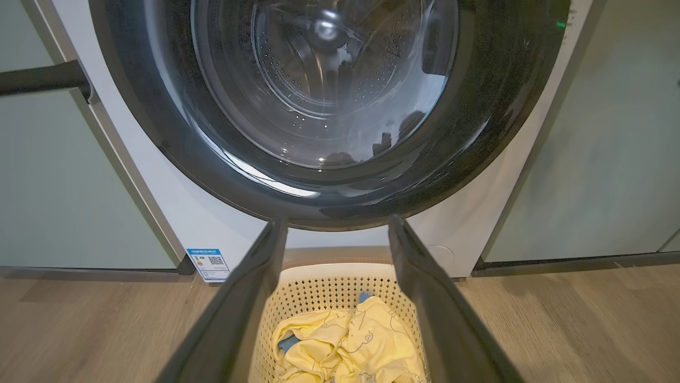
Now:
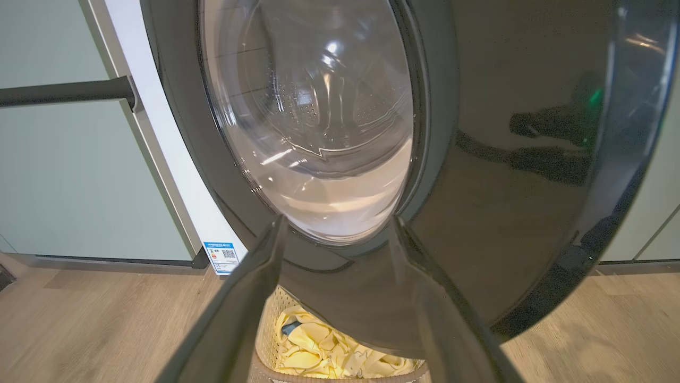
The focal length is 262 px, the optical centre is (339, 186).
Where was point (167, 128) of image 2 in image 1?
[128, 121]
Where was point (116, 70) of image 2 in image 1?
[62, 53]
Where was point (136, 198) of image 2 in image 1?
[105, 203]
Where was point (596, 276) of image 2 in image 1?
[615, 269]
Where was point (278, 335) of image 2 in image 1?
[274, 352]
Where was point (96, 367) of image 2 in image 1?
out of view
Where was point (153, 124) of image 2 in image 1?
[112, 117]
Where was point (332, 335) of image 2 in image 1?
[334, 352]
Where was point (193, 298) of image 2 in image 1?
[180, 309]
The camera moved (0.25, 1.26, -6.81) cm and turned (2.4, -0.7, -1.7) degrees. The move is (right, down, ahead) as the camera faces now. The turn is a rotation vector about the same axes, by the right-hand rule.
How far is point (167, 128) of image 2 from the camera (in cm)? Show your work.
In image 1: (128, 121)
Lens distortion: too large to triangulate
Depth ≈ 41.5 cm
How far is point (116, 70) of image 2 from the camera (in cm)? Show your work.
In image 1: (62, 53)
Lens distortion: too large to triangulate
Depth ≈ 37.7 cm
